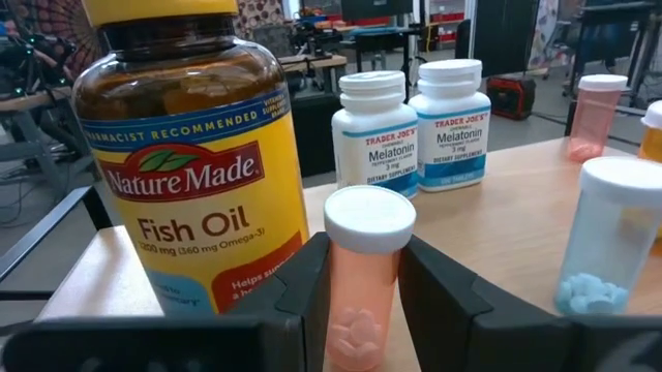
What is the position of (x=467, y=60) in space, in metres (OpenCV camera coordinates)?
(0.089, -0.086, 0.224)

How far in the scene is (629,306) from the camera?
5.47 inches

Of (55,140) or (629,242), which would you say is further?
(55,140)

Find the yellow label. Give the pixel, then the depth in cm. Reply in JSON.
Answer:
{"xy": [191, 155], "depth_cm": 10.1}

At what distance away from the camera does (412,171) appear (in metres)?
0.223

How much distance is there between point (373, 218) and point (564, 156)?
0.821ft

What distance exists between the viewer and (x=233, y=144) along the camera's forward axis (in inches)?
4.12

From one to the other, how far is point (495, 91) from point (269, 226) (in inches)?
150.44

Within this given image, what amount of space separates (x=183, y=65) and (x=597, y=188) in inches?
5.41

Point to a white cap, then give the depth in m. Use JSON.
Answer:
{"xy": [369, 218], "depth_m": 0.095}

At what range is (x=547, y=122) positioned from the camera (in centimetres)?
312.1

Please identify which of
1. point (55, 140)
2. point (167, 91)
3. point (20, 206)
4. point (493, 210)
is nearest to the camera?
point (167, 91)

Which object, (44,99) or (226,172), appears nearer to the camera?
(226,172)

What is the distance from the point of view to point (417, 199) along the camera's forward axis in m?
0.234

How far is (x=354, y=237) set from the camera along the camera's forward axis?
0.299 feet

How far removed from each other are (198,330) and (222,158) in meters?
0.076

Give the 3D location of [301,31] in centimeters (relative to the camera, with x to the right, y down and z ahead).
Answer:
(-28.1, -136.9, 289.6)

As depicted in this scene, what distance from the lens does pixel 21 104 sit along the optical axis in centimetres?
219.5

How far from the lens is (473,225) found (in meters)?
0.201
